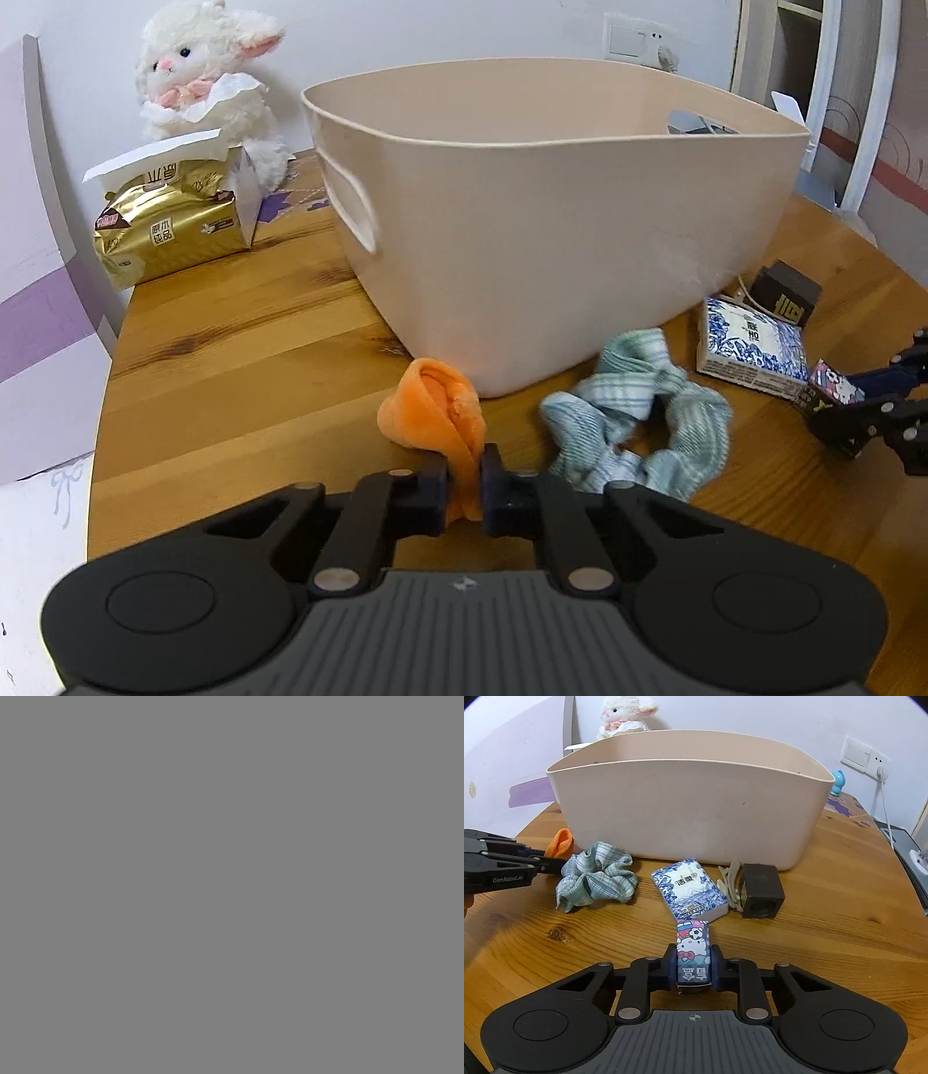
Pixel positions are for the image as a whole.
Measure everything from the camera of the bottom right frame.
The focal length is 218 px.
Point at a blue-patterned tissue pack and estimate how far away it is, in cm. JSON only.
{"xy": [689, 890], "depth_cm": 18.6}
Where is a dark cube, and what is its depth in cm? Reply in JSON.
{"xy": [761, 891], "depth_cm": 17.5}
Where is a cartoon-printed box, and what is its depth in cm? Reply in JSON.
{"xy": [694, 952], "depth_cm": 12.7}
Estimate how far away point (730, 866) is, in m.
0.212
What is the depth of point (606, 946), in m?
0.174
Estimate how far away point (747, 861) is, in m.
0.215
